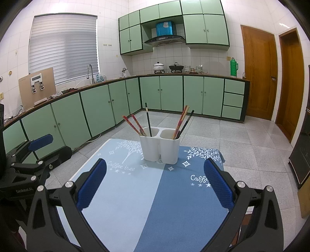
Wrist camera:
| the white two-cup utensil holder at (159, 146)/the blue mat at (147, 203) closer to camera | the blue mat |
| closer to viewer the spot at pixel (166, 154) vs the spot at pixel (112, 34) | the spot at pixel (166, 154) |
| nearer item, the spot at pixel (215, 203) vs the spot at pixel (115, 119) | the spot at pixel (215, 203) |
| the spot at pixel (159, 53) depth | 240.2 cm |
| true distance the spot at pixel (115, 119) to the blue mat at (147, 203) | 176.3 cm |
